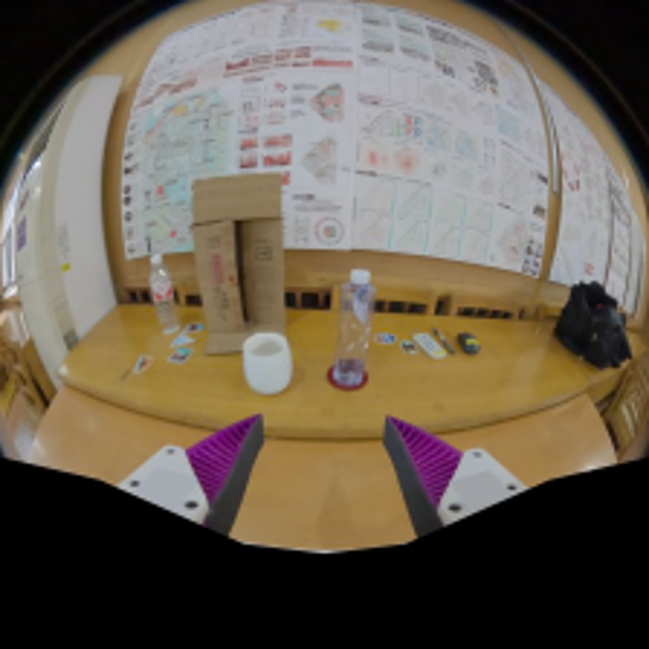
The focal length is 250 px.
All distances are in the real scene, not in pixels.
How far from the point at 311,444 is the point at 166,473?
40.4 centimetres

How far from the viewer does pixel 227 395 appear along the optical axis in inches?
18.45

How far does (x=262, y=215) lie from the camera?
1.752ft

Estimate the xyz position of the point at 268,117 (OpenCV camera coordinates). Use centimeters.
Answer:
(-16.6, -60.3, 53.8)

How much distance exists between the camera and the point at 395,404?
47.4 centimetres

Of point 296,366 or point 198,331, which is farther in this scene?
point 198,331

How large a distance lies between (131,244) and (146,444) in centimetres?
73.7

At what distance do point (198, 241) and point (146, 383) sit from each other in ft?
1.162

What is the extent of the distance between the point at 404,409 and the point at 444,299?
527 mm

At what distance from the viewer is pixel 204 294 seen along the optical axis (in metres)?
0.595

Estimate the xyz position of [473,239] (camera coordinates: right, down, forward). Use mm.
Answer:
(503, -286, 716)

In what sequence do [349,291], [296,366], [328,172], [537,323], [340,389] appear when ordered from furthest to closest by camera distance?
[537,323] → [328,172] → [296,366] → [340,389] → [349,291]

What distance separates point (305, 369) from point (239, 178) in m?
0.461

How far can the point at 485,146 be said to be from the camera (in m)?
0.544

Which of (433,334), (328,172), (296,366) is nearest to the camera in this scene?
(296,366)

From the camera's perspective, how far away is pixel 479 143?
543mm

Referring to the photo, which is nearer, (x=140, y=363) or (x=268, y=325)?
(x=140, y=363)

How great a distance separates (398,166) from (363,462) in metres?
0.758

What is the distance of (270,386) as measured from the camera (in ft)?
1.525

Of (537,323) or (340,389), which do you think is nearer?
(340,389)

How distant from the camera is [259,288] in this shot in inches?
25.56

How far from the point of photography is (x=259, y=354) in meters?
0.490

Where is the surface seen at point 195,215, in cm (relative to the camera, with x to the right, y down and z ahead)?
(-29.9, -24.9, 49.2)
